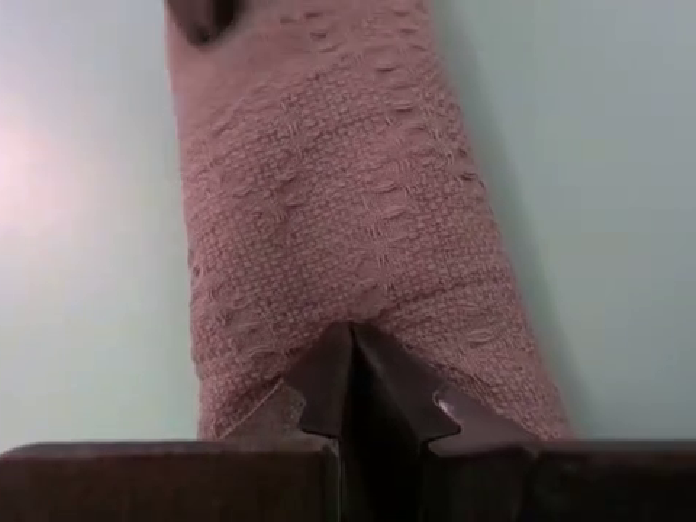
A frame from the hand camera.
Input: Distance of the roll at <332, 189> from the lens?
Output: ~0.107 m
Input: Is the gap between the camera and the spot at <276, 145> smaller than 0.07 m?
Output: nope
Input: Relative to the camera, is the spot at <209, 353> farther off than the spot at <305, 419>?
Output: yep
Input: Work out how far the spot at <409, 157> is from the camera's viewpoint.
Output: ~0.107 m
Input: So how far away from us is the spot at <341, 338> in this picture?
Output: ~0.096 m
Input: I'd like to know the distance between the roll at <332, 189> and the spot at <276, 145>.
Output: ~0.018 m
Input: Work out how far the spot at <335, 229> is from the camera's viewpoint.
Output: ~0.105 m
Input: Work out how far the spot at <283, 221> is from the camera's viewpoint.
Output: ~0.107 m
